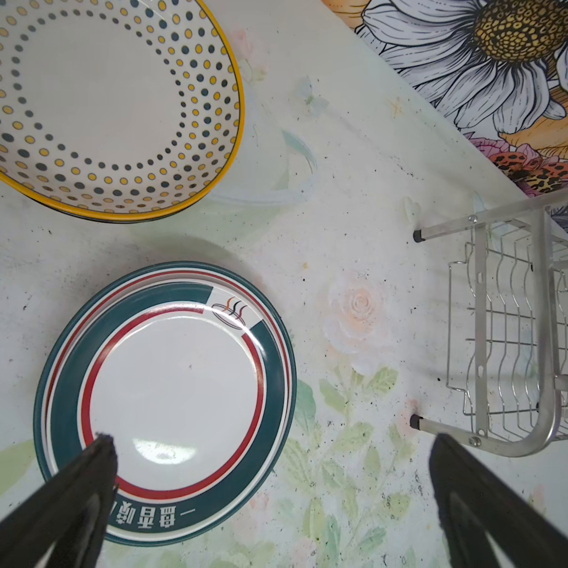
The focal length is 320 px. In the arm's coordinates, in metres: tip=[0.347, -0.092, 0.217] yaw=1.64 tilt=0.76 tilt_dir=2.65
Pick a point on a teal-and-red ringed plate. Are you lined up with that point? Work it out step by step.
Teal-and-red ringed plate: at (167, 397)
Where the gripper would land if it went straight down: (165, 374)
Offset right in the image ≈ 0.003 m
Offset up in the image ≈ -0.017 m
Image right, in the arm's axes = (cos(yaw), sin(yaw)) = (cos(1.64), sin(1.64)) = (-0.069, 0.998)
Image up, in the arm's axes = (-sin(yaw), cos(yaw)) = (-0.998, -0.069)
Move = offset right × image right + offset up × image up = 0.003 × (-0.069, 0.998) + (-0.017) × (-0.998, -0.069) = (0.017, 0.004) m
Target = tip + move = (0.347, -0.092) + (0.017, 0.004) = (0.364, -0.088) m
Length of the move = √(0.017² + 0.004²) = 0.017 m
Lined up (within 0.02 m)? 0.017 < 0.02, so yes
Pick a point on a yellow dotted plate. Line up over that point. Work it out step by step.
Yellow dotted plate: at (74, 102)
Where the gripper would land if it went straight down: (165, 374)
Offset right in the image ≈ -0.078 m
Offset up in the image ≈ 0.190 m
Image right, in the arm's axes = (cos(yaw), sin(yaw)) = (cos(1.64), sin(1.64)) = (-0.069, 0.998)
Image up, in the arm's axes = (-sin(yaw), cos(yaw)) = (-0.998, -0.069)
Move = offset right × image right + offset up × image up = -0.078 × (-0.069, 0.998) + 0.190 × (-0.998, -0.069) = (-0.184, -0.091) m
Target = tip + move = (0.347, -0.092) + (-0.184, -0.091) = (0.163, -0.183) m
Length of the move = √((-0.184)² + (-0.091)²) = 0.205 m
Lined up before the move (within 0.02 m)? 0.205 ≥ 0.02, so no
